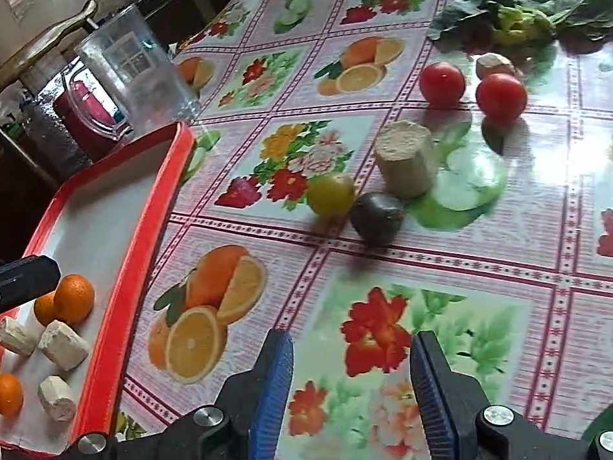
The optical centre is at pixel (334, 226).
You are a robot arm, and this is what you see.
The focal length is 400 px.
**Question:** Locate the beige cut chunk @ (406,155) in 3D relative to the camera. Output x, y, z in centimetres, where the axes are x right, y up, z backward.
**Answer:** (3.1, 4.2, -20.1)

